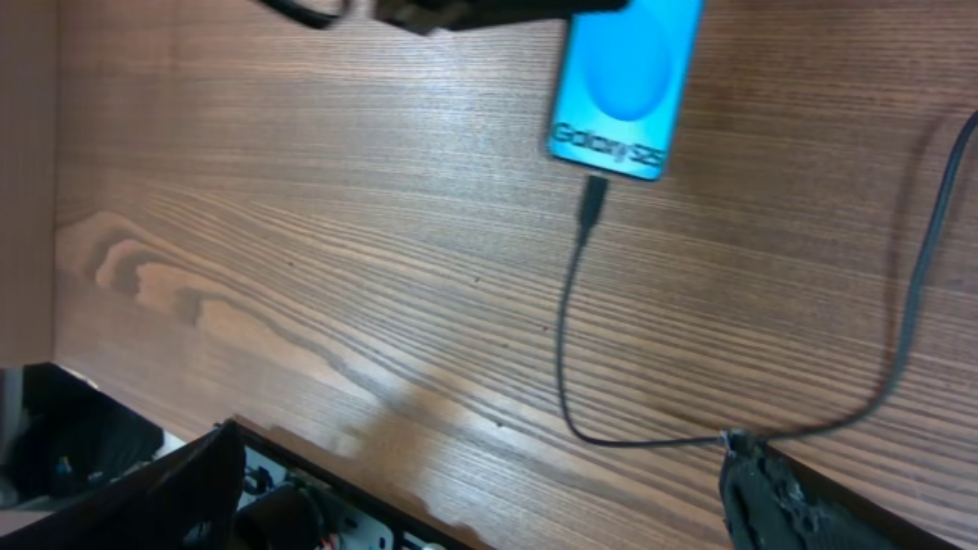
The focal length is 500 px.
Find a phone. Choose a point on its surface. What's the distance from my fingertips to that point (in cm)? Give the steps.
Where the fingertips would meet: pixel (483, 455), depth ≈ 9.5 cm
Phone: pixel (630, 45), depth ≈ 21.9 cm
Ahead = object depth − fingertip depth = 21.9 − 9.5 = 12.4 cm
Right of the fingertips ≈ 6.5 cm
Down from the fingertips ≈ -13.6 cm
Total distance = √(ahead² + right² + down²) = √(12.4² + 6.5² + (-13.6)²) = 19.5 cm
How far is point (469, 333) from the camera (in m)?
0.38
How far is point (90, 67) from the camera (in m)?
0.61
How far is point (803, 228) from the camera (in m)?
0.28
